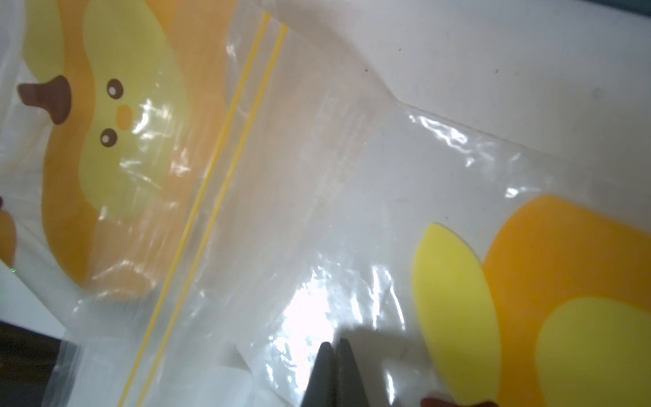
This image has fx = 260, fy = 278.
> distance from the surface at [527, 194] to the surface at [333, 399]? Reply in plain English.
About 8.4cm apart.
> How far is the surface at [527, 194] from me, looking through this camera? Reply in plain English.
Its depth is about 8.5cm.
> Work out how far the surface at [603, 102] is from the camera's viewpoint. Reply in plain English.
Approximately 8.1cm.
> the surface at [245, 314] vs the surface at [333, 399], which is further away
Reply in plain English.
The surface at [245, 314] is further away.
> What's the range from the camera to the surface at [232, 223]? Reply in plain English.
Roughly 11.2cm from the viewpoint.
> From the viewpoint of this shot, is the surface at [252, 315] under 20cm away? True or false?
true
